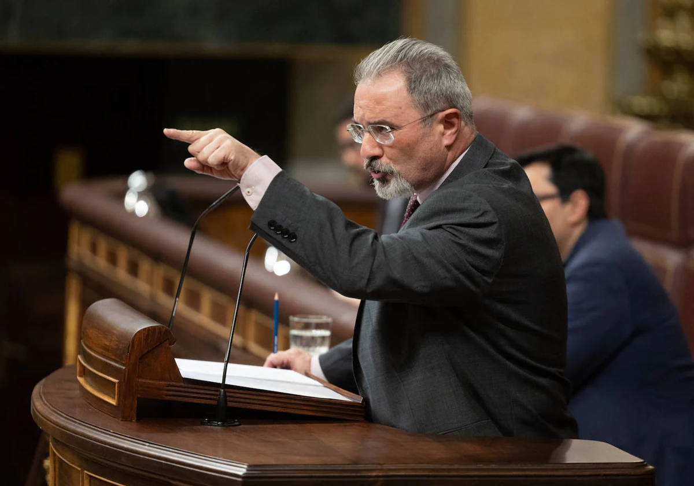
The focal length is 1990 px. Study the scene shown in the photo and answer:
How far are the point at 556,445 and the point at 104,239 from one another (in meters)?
6.95

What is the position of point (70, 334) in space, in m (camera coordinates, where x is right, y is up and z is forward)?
(-1.34, -0.44, 9.66)

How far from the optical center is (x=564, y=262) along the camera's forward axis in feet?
18.2

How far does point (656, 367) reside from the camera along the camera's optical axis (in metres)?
5.26

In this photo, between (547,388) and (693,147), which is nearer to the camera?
(547,388)

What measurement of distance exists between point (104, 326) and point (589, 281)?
2155mm

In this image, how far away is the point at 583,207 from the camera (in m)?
5.67

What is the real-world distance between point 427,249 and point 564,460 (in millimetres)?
379

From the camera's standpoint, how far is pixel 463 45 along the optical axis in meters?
12.9

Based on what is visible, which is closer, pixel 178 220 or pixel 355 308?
pixel 355 308

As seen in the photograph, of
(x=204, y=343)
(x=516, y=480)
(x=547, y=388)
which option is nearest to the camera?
(x=516, y=480)

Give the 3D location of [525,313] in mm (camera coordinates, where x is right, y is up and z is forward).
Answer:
(299, -118, 3342)

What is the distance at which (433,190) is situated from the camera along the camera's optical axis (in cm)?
341

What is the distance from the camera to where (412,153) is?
3.31 m

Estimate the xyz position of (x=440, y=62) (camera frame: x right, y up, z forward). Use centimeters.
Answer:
(16, 30, 332)

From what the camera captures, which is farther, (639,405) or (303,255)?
(639,405)

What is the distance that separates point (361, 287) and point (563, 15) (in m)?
10.1

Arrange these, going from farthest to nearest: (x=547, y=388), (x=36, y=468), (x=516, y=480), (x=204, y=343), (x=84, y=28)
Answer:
(x=84, y=28)
(x=204, y=343)
(x=36, y=468)
(x=547, y=388)
(x=516, y=480)

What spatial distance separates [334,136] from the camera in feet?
45.5

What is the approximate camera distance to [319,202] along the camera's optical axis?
3053 millimetres

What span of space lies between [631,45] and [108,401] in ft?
33.0

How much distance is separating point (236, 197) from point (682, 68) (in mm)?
2995

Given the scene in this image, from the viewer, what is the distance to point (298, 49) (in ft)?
42.5
